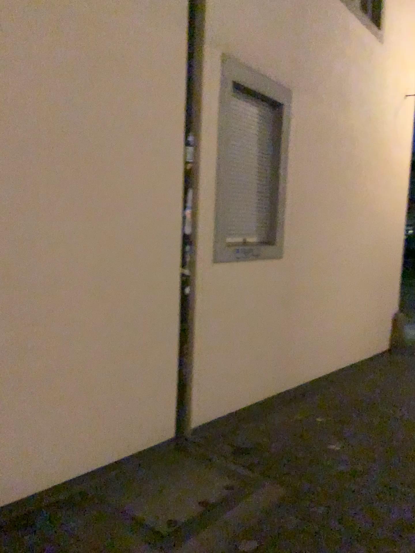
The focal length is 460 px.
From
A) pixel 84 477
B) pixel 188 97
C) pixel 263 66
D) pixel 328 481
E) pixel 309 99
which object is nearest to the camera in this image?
pixel 84 477

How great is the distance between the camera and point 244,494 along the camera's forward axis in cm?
280

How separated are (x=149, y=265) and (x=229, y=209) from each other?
3.43 ft

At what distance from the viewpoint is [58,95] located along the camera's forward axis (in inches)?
94.0

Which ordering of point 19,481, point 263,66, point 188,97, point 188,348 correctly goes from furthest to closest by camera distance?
1. point 263,66
2. point 188,348
3. point 188,97
4. point 19,481

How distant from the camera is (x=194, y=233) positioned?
3.40m

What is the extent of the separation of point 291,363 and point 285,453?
1.62 meters

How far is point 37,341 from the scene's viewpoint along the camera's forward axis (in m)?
2.41

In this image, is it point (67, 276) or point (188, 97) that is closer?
point (67, 276)

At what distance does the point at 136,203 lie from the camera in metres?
2.91

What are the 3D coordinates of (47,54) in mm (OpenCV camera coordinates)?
(-794, -1081, 2314)

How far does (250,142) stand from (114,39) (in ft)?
5.44

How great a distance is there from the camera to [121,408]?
9.72ft

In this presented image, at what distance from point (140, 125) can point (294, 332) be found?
291 centimetres

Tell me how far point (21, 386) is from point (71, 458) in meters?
0.61

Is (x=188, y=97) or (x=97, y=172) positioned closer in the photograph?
(x=97, y=172)

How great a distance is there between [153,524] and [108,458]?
24.4 inches

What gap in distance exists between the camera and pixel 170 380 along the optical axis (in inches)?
134

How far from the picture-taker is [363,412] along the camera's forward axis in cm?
448

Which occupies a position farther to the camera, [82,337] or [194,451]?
[194,451]

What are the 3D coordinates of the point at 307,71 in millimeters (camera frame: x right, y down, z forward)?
(1008, -2003, 4660)

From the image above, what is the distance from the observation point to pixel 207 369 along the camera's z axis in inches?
146

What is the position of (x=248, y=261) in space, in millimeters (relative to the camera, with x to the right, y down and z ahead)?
(369, -80, 4078)
